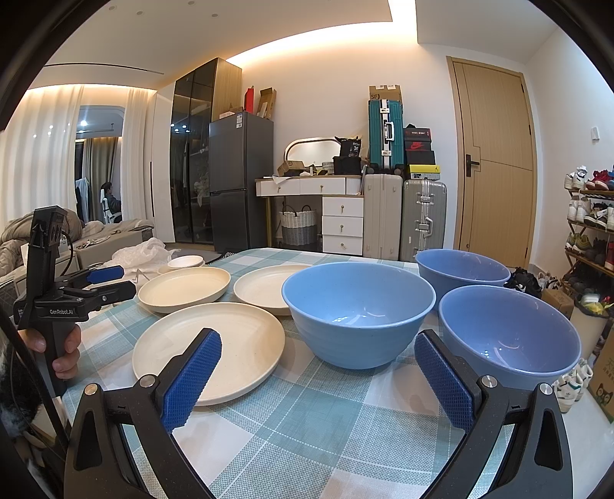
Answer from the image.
Test: the blue bowl at 357,314 width greater than 9 inches?
No.
Depth reading at the beige bowl at 182,288? Tell me briefly.
I'd say 19.4 inches.
